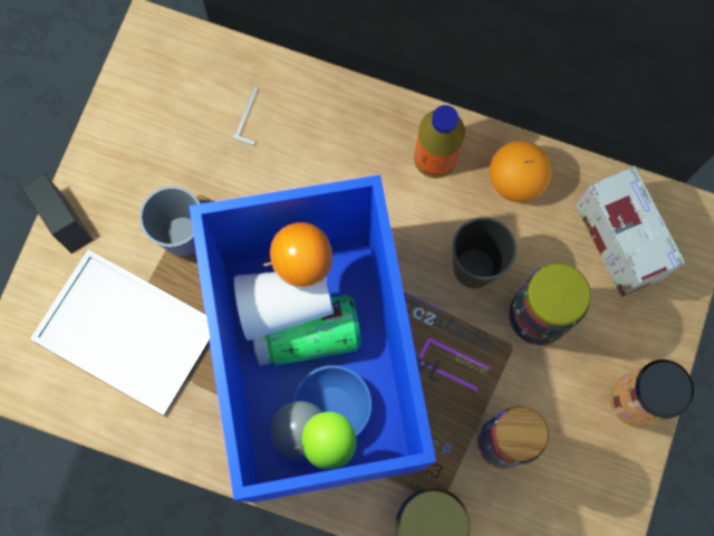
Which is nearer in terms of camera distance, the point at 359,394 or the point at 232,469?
the point at 232,469

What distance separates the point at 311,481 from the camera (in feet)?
3.424

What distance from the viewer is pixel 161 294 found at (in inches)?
50.98

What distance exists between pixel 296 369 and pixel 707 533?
1.073m

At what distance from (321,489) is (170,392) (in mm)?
214

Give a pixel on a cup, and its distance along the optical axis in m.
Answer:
(170,219), 1.319 m

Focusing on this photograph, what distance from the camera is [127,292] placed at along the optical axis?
4.283 feet

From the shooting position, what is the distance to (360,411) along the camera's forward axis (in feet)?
4.142

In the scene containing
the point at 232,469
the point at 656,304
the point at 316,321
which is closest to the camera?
the point at 232,469

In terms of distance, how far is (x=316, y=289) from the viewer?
46.40 inches

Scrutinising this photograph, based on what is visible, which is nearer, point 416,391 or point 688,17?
point 416,391

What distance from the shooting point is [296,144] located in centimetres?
135.4

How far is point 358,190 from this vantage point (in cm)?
112.1

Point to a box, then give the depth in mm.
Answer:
[628,231], 1244 mm

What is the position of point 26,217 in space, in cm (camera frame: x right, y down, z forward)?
(-64.2, -9.9, 210.1)

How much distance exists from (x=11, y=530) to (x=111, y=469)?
0.669 ft

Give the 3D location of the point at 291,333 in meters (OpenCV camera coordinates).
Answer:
(-0.075, 0.075, 1.229)

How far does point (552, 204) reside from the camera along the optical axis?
134.0cm

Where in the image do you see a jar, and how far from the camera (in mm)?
(312, 336), 1230 mm

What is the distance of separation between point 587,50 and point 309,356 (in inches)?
22.87
